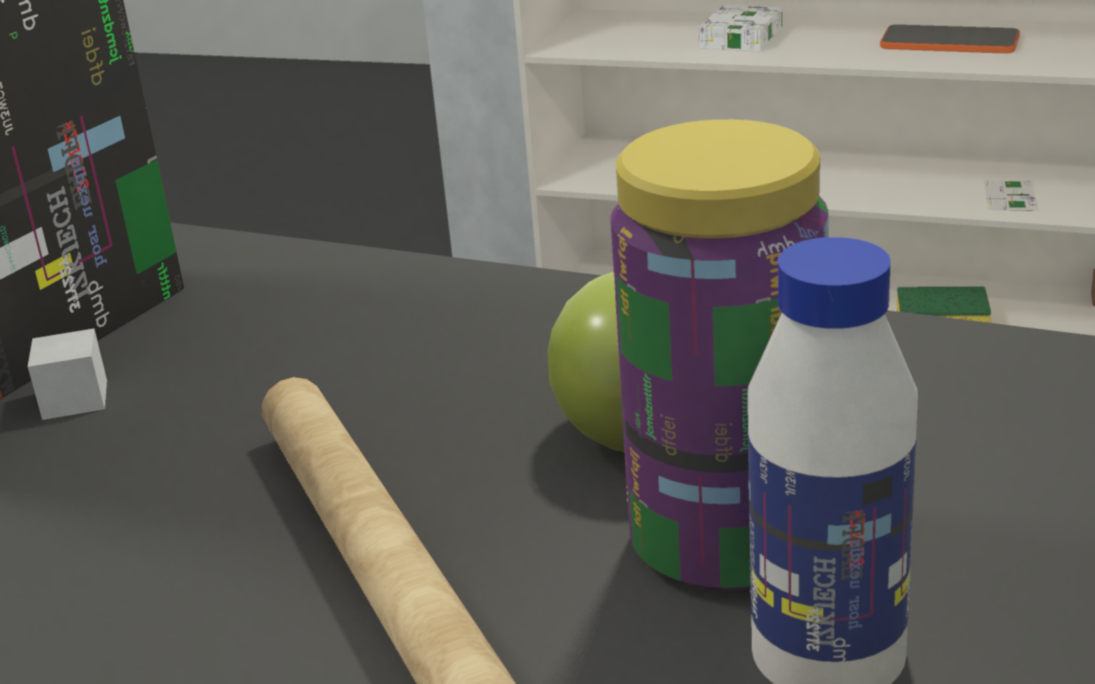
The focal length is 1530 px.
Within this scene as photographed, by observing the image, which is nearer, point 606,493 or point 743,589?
point 743,589

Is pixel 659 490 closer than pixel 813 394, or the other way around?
pixel 813 394

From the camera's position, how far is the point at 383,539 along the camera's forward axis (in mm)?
502

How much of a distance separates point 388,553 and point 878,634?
0.157m

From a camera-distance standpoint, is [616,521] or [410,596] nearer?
[410,596]

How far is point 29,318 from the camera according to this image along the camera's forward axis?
0.664 m

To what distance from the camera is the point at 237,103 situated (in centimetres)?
334.0

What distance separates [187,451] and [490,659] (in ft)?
0.695

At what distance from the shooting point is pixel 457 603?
0.475 m

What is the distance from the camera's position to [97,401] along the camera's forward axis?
64.3 centimetres

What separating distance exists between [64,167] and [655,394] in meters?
0.324

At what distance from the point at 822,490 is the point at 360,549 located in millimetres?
164

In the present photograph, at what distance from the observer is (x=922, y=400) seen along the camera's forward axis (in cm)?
60.1

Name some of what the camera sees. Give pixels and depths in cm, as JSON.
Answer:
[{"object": "jar", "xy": [701, 327], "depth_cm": 45.3}, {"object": "bottle", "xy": [831, 473], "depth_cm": 41.7}]

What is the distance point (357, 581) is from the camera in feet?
1.722

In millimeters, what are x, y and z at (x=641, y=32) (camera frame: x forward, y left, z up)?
(1850, -114, 375)

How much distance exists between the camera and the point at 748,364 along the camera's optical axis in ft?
1.502

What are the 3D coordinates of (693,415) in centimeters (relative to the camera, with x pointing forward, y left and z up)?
(46.8, -4.5, -2.2)
